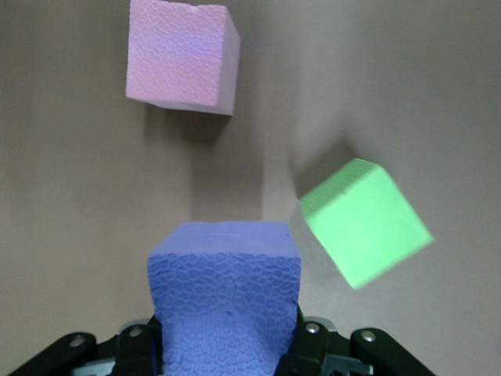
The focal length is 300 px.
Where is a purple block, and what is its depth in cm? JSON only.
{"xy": [225, 277], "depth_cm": 11.2}
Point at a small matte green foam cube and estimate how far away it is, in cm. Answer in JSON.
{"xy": [358, 215], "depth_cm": 19.2}
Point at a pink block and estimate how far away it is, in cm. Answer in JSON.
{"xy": [183, 45], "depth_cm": 18.5}
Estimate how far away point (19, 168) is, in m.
0.270
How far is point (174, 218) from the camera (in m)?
0.267
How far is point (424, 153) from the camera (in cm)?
24.1
